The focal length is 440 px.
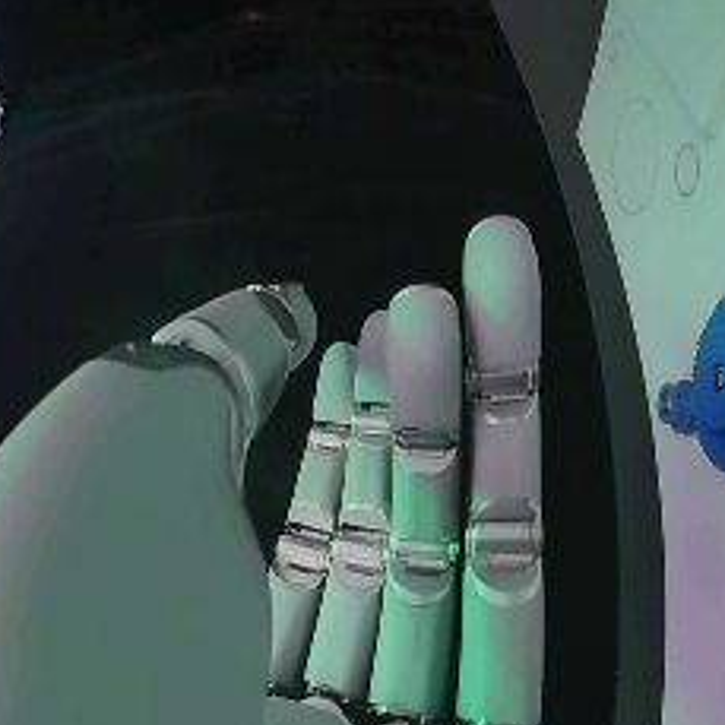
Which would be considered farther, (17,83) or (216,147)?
(17,83)

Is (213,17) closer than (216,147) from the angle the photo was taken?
No

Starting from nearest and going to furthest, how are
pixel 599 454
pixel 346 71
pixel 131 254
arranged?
pixel 599 454 → pixel 131 254 → pixel 346 71

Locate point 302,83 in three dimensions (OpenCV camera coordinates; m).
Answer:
(-0.115, -0.554, 0.996)

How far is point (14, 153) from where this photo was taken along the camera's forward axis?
1.043 metres

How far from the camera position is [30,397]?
26.19 inches

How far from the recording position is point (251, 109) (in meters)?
0.966

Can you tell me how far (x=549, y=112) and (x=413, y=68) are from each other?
2.223 feet

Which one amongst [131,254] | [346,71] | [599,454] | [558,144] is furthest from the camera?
[346,71]

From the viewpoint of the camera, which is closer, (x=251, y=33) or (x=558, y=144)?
(x=558, y=144)

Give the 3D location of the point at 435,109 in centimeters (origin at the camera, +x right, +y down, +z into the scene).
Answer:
(18.5, -45.1, 93.8)

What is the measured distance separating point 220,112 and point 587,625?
1104mm

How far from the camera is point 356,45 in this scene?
3.473 feet

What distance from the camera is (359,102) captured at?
952 mm

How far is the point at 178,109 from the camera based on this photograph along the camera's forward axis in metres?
0.998

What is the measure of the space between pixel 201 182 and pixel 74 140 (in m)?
0.534

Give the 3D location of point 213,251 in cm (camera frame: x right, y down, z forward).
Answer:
(-27.7, -17.8, 78.6)

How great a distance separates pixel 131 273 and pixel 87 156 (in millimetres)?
459

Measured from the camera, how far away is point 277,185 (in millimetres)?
849

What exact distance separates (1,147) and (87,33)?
1.475 ft

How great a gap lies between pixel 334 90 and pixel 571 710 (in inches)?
41.44

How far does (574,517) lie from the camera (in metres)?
0.576

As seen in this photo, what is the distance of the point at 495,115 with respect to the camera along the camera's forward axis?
932 millimetres
